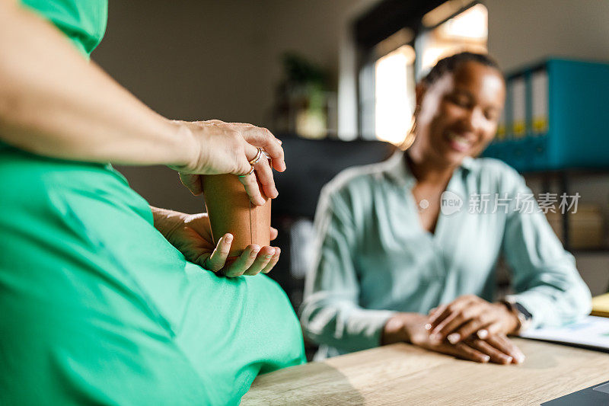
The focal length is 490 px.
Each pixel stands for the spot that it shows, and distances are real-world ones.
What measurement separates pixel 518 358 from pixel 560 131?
149 centimetres

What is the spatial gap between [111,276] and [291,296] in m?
1.55

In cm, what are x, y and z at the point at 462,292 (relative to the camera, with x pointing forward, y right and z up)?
(132, 42, -24)

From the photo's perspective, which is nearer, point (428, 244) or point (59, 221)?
point (59, 221)

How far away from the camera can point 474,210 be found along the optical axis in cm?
138

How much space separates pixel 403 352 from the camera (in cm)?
78

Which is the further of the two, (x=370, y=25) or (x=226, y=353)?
(x=370, y=25)

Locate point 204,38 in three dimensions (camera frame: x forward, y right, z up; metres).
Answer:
(3.23, -0.66, 1.08)

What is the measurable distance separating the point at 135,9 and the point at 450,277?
98 cm

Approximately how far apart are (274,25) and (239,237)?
5.15 m

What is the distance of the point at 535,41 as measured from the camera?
2.27 meters

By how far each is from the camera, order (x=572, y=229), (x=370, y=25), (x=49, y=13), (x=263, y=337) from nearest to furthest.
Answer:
(x=49, y=13), (x=263, y=337), (x=572, y=229), (x=370, y=25)

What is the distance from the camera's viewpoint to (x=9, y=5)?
302mm

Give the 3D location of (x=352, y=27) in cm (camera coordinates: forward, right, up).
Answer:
(415, 41, 148)

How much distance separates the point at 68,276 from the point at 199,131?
148 mm

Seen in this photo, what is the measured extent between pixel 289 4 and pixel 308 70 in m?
1.08

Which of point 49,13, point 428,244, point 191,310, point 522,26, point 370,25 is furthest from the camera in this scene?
point 370,25

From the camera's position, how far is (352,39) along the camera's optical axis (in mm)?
4188

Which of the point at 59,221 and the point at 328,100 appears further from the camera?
the point at 328,100

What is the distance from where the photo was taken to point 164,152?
1.21ft

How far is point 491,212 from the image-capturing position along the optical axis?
140cm

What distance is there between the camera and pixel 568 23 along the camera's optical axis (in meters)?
2.00

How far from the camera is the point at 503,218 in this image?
138cm
